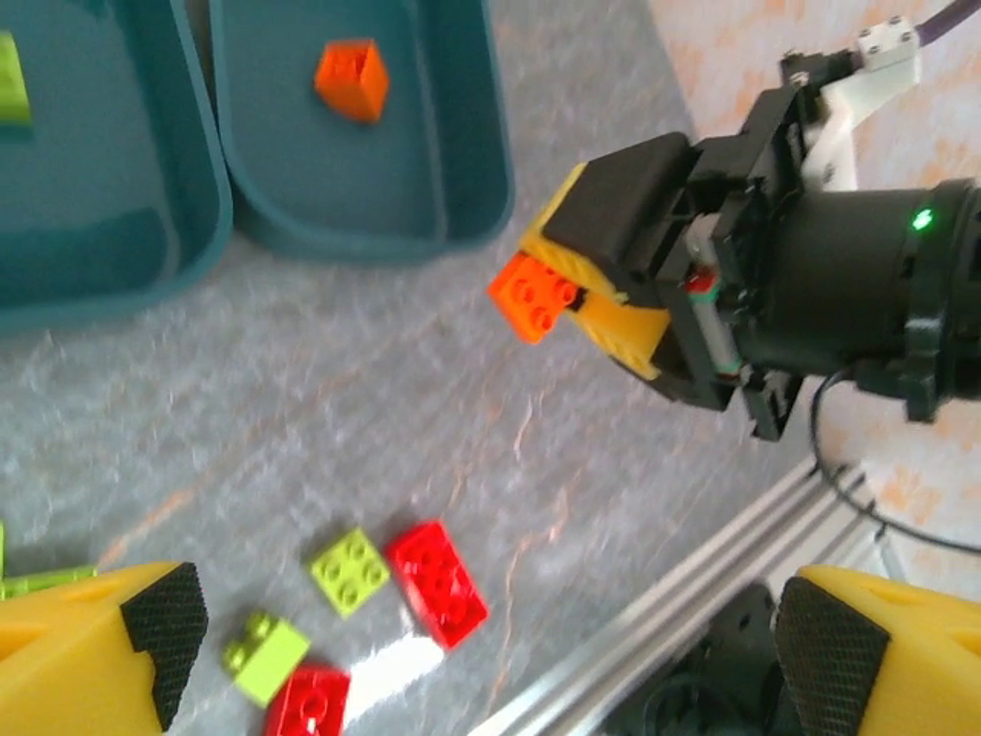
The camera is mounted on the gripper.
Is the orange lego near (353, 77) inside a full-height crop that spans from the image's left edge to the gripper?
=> Yes.
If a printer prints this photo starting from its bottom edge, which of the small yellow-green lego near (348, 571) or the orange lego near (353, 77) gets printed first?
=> The small yellow-green lego.
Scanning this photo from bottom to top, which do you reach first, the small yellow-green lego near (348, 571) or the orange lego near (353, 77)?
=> The small yellow-green lego.
